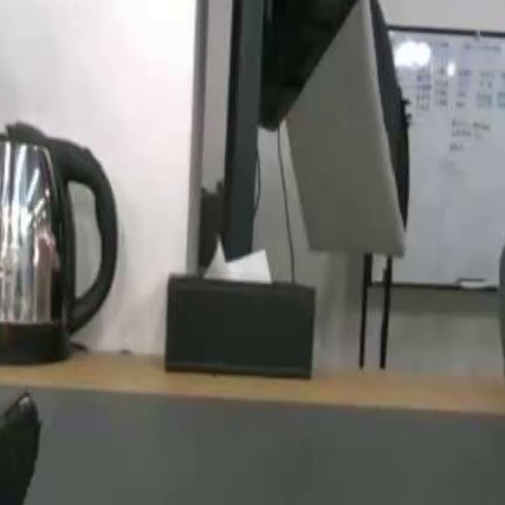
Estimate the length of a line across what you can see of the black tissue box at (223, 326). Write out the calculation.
Real span ≈ 19.6 cm
Opposite edges: (167, 323), (313, 331)
Apparent span = sqrt((313 - 167)^2 + (331 - 323)^2) = 146 px
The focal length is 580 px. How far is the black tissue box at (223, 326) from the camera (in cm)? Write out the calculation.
Distance from the camera = focal length * real span / apparent span = 580 * 19.6 / 146 = 77.9 cm
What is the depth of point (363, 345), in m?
2.906
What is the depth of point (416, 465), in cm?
46.0
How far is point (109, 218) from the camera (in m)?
0.795
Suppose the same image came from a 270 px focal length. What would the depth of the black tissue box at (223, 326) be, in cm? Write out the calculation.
Distance from the camera = focal length * real span / apparent span = 270 * 19.6 / 146 = 36.2 cm
